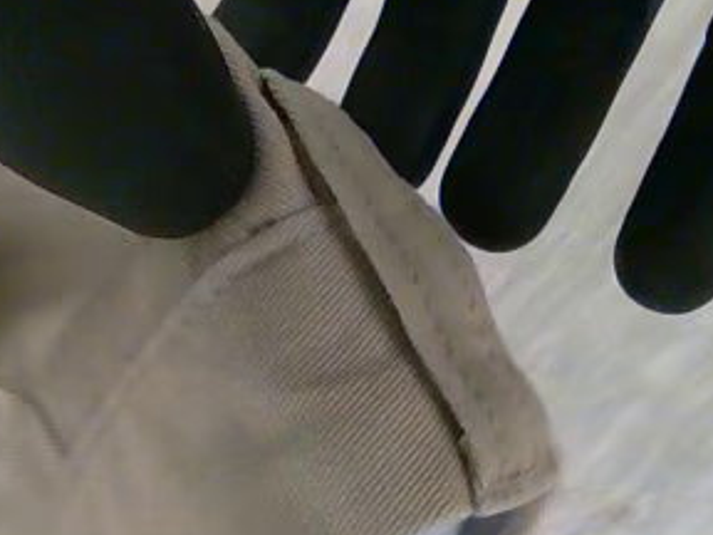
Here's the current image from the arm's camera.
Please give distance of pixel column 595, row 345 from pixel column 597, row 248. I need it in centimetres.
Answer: I'd say 5.9 cm.
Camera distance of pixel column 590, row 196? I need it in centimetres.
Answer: Depth: 60.0 cm.
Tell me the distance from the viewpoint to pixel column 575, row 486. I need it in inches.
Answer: 22.8 in or so.
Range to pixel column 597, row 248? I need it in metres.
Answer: Looks like 0.594 m.
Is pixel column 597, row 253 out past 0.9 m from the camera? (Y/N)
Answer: N
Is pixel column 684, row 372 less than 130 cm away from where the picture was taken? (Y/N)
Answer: Y
